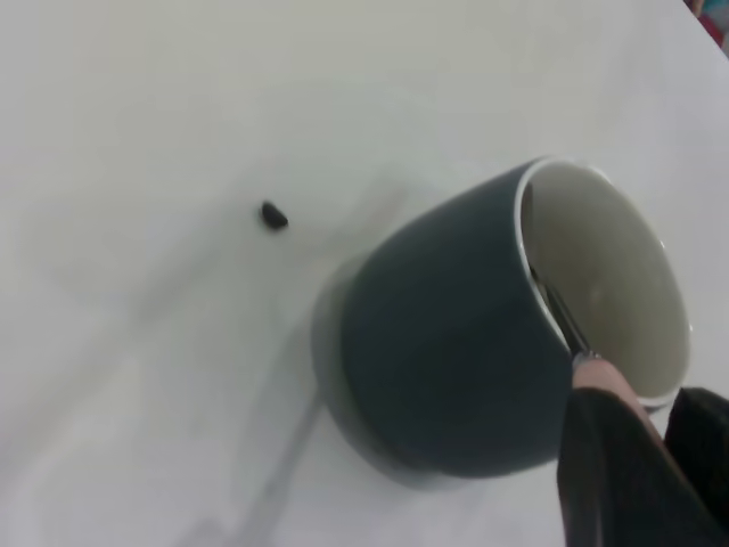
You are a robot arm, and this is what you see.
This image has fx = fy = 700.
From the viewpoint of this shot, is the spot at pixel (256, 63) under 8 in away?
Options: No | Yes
No

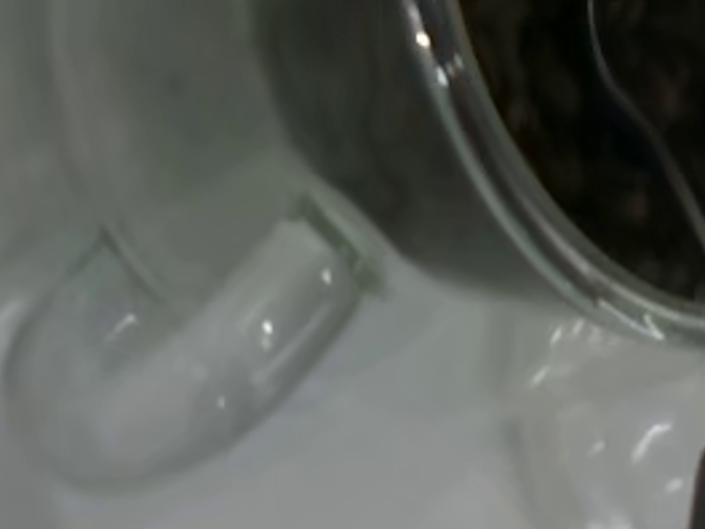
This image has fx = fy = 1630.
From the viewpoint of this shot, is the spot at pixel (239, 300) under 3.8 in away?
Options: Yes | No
No

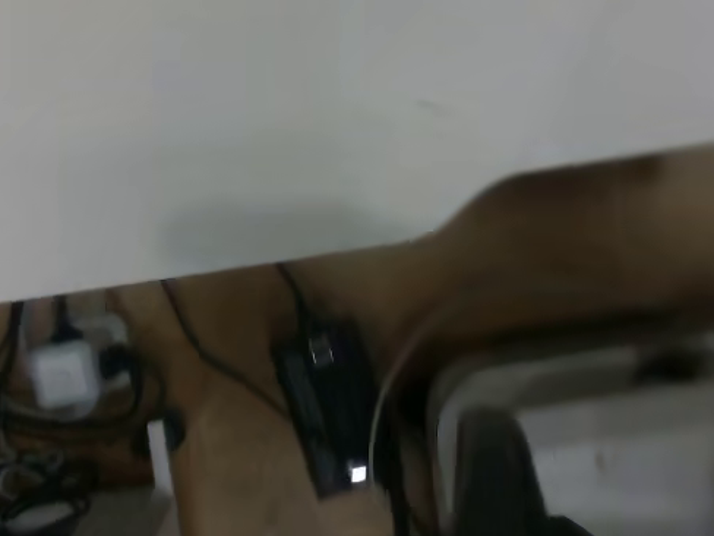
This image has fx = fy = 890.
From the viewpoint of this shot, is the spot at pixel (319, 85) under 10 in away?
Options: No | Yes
No

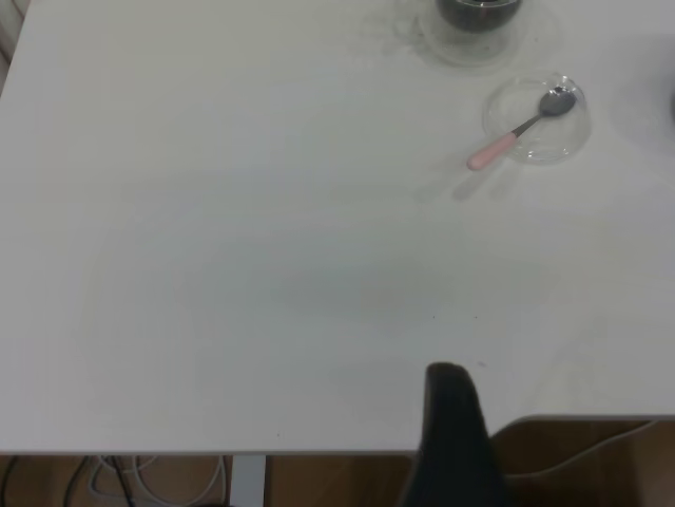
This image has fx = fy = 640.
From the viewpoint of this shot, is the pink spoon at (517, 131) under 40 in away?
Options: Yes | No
Yes

